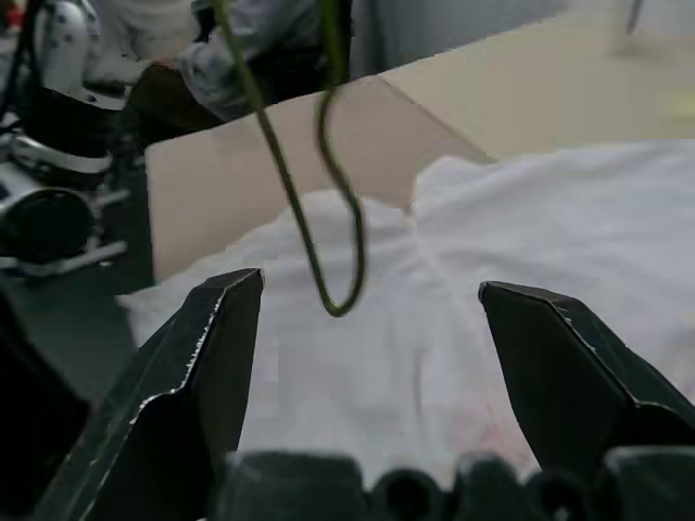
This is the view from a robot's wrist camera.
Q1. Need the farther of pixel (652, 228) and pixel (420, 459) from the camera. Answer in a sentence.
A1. The farther one is pixel (652, 228).

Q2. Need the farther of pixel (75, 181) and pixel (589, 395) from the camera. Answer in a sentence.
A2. The farther one is pixel (75, 181).

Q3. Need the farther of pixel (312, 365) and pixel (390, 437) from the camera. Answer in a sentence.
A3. The farther one is pixel (312, 365).

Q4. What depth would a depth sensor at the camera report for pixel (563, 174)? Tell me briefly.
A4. Somewhere near 0.402 m.

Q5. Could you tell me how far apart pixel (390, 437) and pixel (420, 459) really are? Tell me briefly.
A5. approx 0.023 m

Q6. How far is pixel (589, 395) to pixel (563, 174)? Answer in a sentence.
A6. They're about 0.392 m apart.

